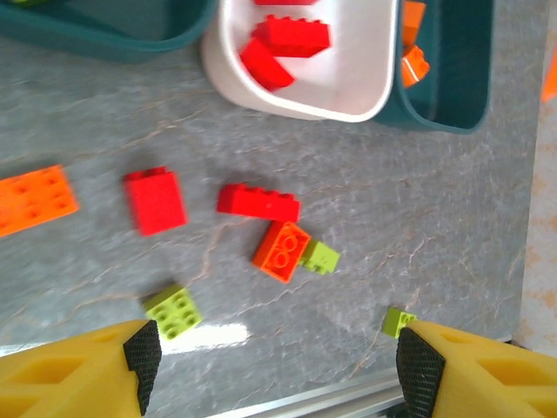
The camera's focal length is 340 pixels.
Query: Before grasping the lime green brick at <397, 318>, does the gripper need to go left?
A) Yes
B) No
Result: B) No
Query: What's the spacing between the jaw tips and the upper-centre white tray at <343, 83>?
A) 12 inches
B) 1 inch
C) 3 inches
D) 6 inches
Result: A) 12 inches
Query: How much distance separates the camera from the lime green brick at <397, 318>?
A) 16 inches
B) 9 inches
C) 6 inches
Result: A) 16 inches
Query: sideways move needed to align with the orange brick at <36, 198>?
A) 6 inches right
B) 6 inches left
Result: B) 6 inches left
Query: Q: lateral offset of the lime green lego at <175, 313> from the end effector's fingertips.
A) 3 inches right
B) 3 inches left
Result: B) 3 inches left
Query: How much does the wrist need to advance for the fingertips to be even with the lime green lego at <175, 313>?
A) 2 inches
B) 5 inches
C) 1 inch
D) 10 inches
Result: B) 5 inches
Query: Advance the TCP 10 inches along its approach direction: would it remain short of the orange brick at <36, 198>?
A) No
B) Yes
Result: A) No
